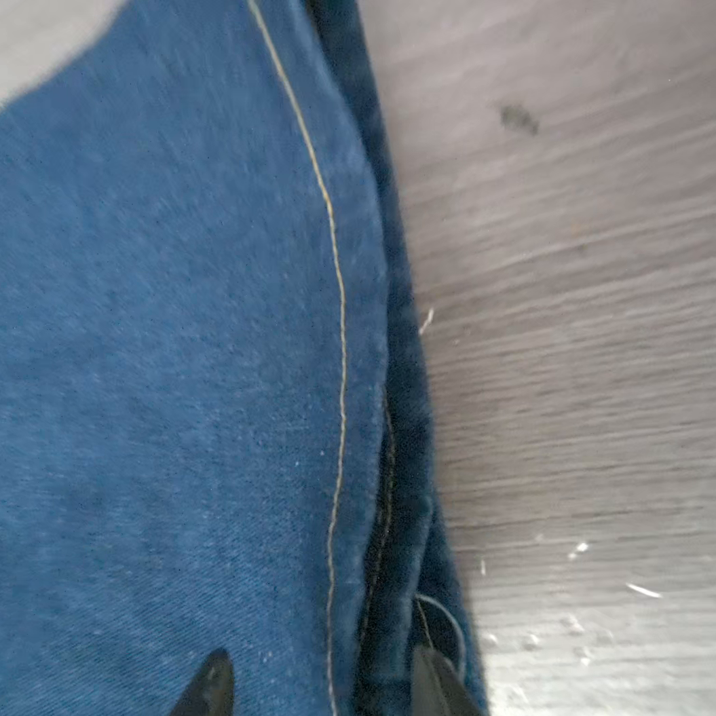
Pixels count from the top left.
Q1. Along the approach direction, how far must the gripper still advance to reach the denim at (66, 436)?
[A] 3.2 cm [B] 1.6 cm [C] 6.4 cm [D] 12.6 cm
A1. C

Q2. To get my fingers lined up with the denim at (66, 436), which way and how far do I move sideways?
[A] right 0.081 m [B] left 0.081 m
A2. B

